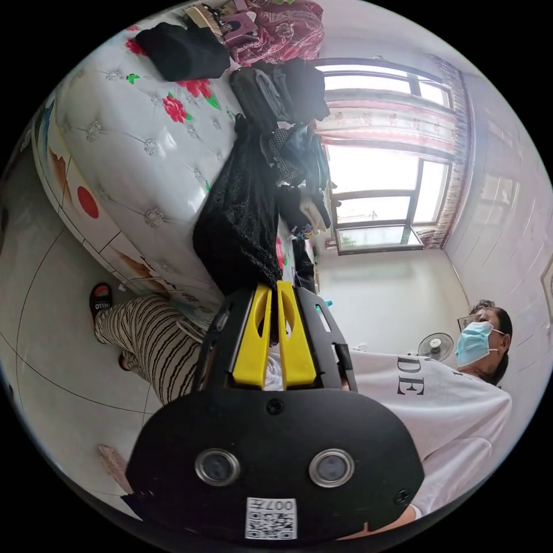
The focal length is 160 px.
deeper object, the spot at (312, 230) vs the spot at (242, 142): The spot at (312, 230).
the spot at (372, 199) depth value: 2.32 m.
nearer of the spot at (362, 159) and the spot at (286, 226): The spot at (286, 226).
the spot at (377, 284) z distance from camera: 2.44 m.
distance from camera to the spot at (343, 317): 2.38 m.
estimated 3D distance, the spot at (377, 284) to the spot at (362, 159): 2.01 m.
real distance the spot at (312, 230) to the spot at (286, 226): 0.18 m.
